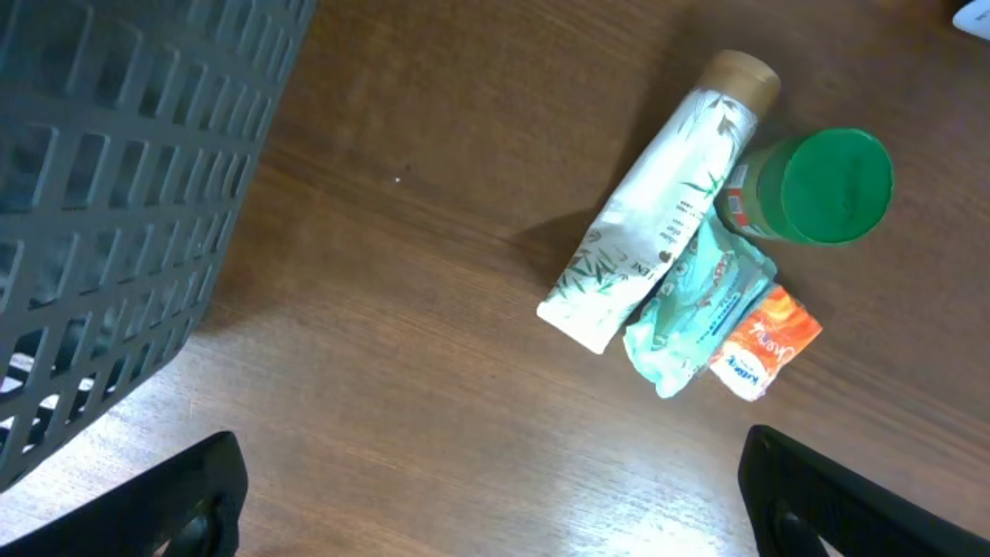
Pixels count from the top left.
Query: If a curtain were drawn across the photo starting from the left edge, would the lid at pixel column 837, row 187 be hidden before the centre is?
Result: no
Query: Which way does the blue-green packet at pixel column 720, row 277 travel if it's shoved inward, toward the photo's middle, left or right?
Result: left
